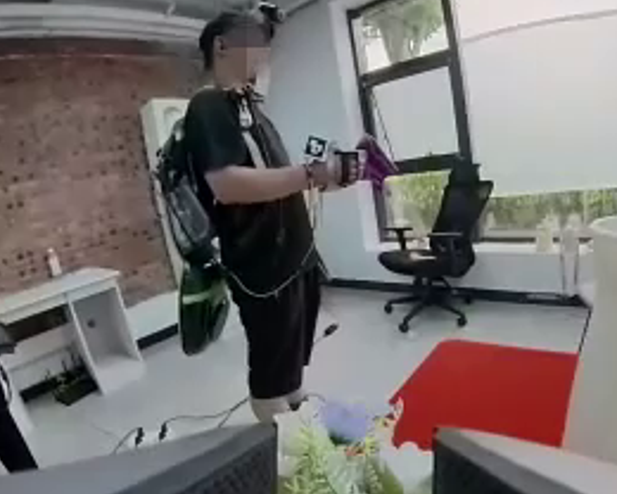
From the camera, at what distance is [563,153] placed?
2.21 meters

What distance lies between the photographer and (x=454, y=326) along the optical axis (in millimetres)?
2265

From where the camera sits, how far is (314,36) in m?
3.06

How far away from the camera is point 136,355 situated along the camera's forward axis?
2446 millimetres

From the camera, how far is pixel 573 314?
198.4 centimetres

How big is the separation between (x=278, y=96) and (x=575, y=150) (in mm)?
2742

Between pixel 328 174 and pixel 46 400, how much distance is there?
261.5cm

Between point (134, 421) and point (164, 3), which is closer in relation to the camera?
point (134, 421)

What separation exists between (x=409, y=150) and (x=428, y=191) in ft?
1.31

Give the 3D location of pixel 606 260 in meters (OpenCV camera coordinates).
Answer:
(0.183, 0.007, 0.177)

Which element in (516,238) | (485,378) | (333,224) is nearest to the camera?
(485,378)

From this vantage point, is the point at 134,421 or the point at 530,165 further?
the point at 530,165

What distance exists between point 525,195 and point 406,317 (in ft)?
4.56

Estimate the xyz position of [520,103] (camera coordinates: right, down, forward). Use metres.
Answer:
(1.574, -1.108, 2.324)

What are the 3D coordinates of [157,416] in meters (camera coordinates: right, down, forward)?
(-0.868, 0.943, 1.871)

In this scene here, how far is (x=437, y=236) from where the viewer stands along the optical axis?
2.32 m

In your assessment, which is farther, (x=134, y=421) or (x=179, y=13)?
(x=179, y=13)

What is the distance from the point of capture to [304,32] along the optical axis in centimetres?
311.3

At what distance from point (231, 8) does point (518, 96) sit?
9.314ft

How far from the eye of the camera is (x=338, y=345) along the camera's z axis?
7.712 ft

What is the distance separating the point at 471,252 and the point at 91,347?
2.83 metres

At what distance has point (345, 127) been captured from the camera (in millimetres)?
3089

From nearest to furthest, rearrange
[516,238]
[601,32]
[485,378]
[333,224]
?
[485,378] → [601,32] → [516,238] → [333,224]
